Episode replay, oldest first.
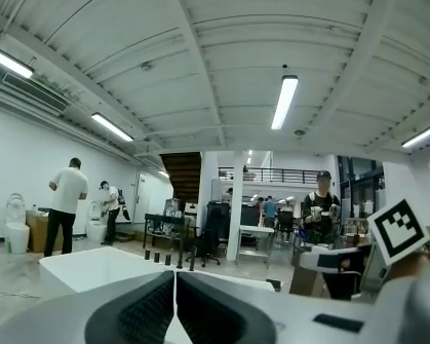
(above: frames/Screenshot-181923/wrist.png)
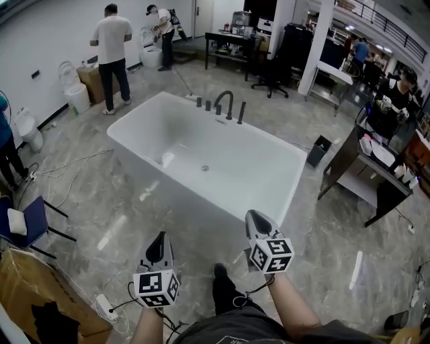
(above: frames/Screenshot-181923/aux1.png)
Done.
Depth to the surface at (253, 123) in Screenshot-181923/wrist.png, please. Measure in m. 3.46 metres
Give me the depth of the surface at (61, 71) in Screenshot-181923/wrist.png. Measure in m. 1.32 metres
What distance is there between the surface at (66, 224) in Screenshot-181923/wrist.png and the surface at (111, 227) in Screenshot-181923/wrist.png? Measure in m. 1.78 metres
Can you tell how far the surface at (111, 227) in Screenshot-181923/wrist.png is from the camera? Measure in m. 3.08 metres
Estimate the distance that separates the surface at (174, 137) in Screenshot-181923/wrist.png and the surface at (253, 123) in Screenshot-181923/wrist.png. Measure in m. 2.01 metres
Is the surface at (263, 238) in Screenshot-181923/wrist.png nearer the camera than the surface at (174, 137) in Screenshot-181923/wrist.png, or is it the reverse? The surface at (263, 238) in Screenshot-181923/wrist.png
